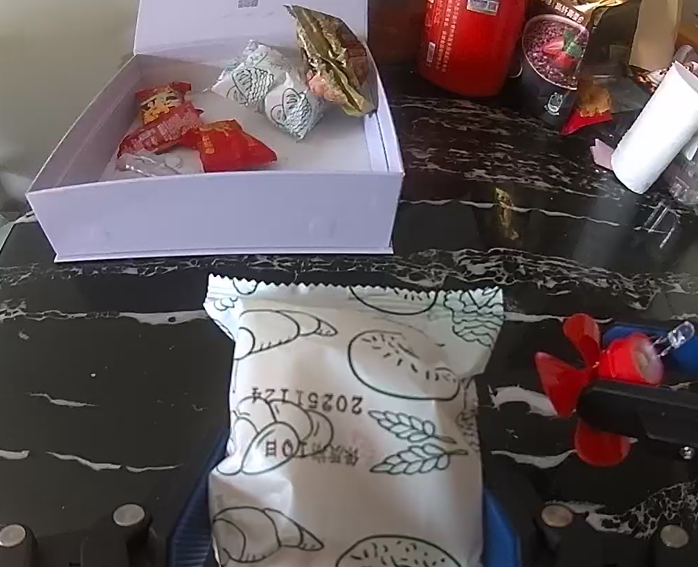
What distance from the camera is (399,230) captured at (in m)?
0.28

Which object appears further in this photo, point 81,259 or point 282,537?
point 81,259

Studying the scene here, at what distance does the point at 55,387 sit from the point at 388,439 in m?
0.20

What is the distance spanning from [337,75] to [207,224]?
153mm

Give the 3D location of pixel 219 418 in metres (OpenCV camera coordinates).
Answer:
(-0.061, 0.063, 0.187)

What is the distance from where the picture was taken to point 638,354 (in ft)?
0.35

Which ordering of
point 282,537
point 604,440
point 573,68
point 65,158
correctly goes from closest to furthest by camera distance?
point 282,537
point 604,440
point 65,158
point 573,68

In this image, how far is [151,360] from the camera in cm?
20.3

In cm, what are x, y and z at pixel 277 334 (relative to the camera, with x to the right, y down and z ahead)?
(-1.7, 1.2, 9.8)

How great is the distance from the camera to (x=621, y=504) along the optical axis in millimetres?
166

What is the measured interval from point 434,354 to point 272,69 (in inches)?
11.06

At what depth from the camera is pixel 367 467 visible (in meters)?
0.08

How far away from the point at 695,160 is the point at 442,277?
1.034 feet

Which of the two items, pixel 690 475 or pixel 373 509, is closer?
pixel 373 509

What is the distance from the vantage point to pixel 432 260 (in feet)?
0.85

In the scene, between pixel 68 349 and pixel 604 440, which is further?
pixel 68 349

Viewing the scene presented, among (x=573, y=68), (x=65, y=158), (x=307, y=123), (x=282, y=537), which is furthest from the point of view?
(x=573, y=68)

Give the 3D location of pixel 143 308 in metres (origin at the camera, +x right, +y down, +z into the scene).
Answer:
(-0.117, 0.013, 0.223)

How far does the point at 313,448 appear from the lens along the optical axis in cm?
8.2

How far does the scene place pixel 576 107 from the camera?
0.38m

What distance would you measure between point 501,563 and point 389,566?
0.02 m

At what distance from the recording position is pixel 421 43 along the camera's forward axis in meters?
0.41

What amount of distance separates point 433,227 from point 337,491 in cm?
22.4
